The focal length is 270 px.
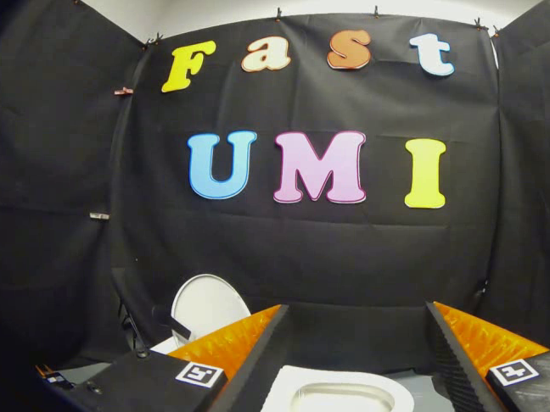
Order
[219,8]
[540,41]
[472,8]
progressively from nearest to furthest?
[540,41] → [472,8] → [219,8]

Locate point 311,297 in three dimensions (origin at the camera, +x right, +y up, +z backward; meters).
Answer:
(0.137, -0.459, -1.136)

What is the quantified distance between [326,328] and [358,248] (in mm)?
476

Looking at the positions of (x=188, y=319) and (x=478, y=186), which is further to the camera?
(x=478, y=186)

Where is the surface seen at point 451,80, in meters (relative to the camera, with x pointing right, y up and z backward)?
(0.765, 0.671, -0.925)

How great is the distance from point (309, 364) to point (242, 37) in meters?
2.00

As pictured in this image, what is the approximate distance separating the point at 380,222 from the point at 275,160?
20.89 inches

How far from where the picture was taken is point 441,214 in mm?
954

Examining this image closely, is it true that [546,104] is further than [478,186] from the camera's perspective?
No

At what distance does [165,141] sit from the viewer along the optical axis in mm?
1326

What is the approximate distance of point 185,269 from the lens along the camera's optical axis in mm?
1317

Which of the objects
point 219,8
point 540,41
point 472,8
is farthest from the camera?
point 219,8

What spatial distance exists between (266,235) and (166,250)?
58.5 centimetres

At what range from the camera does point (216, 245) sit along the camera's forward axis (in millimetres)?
1256

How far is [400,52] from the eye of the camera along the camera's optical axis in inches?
39.21

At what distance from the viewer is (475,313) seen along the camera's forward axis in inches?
36.46

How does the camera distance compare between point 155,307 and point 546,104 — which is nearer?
point 546,104

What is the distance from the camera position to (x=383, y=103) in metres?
1.02

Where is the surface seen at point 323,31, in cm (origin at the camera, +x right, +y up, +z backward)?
(16.9, 100.8, -110.8)

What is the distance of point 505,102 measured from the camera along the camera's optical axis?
0.79 meters

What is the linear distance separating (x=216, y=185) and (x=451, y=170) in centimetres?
103.2

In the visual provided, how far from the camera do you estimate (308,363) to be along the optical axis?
1194mm

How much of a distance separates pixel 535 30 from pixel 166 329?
2.56m
